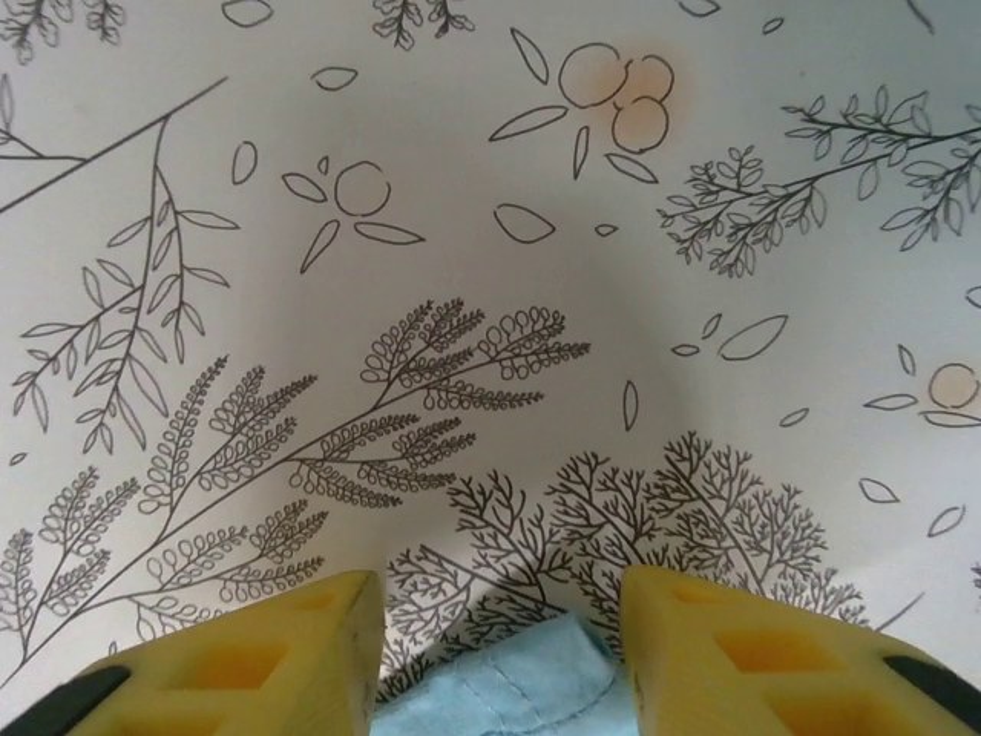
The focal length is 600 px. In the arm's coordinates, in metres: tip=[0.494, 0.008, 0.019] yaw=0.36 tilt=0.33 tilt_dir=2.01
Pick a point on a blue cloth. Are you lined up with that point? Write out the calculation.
Blue cloth: pixel (549, 681)
Going straight down, the gripper lands at: (502, 587)
Error right in the picture ≈ 0.007 m
Error up in the picture ≈ -0.012 m
Picture right, in the arm's axes = (cos(yaw), sin(yaw)) = (cos(0.36), sin(0.36)) = (0.936, 0.352)
Picture up, in the arm's axes = (-sin(yaw), cos(yaw)) = (-0.352, 0.936)
Move = error right × picture right + error up × picture up = 0.007 × (0.936, 0.352) + (-0.012) × (-0.352, 0.936) = (0.011, -0.009) m
Goal = tip + move = (0.494, 0.008) + (0.011, -0.009) = (0.505, -0.001) m
Distance to move = √(0.011² + (-0.009)²) = 0.014 m
Lined up (within 0.02 m)? 0.014 < 0.02, so yes
